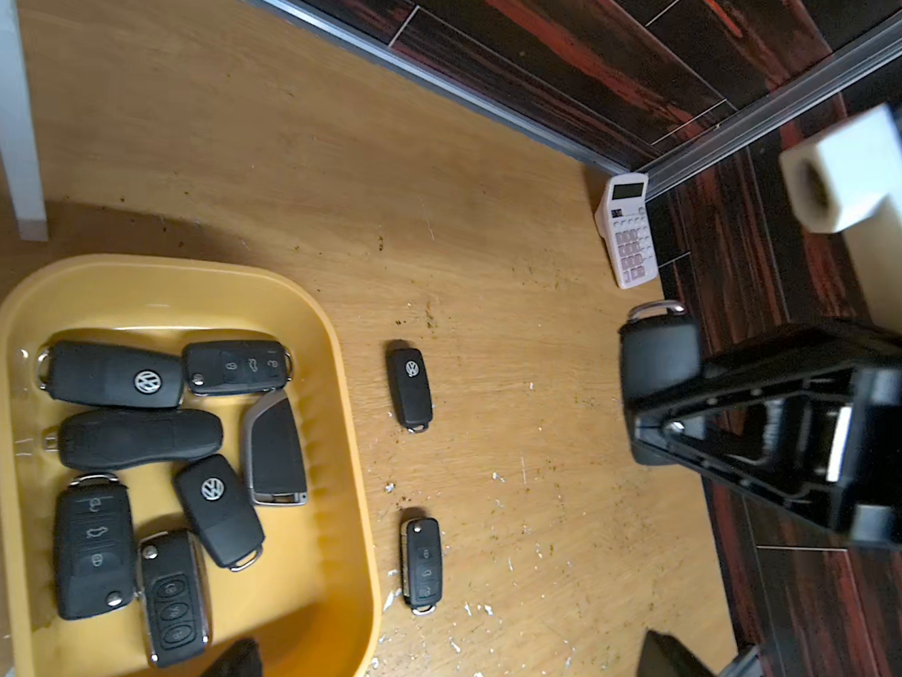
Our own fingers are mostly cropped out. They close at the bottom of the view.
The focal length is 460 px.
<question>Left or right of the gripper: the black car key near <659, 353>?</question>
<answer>right</answer>
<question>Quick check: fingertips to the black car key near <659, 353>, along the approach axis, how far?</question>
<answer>approx. 4.6 inches</answer>
